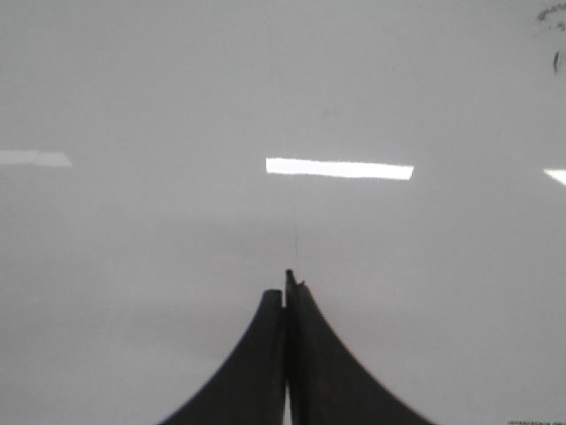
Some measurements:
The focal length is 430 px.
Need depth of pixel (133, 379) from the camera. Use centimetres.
31.2 cm
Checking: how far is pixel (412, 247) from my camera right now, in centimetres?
30.8 cm
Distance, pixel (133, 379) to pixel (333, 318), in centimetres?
14.8 cm
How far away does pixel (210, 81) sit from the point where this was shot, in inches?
12.7 in
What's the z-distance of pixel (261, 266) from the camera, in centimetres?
31.1 cm
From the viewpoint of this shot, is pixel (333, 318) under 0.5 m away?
yes
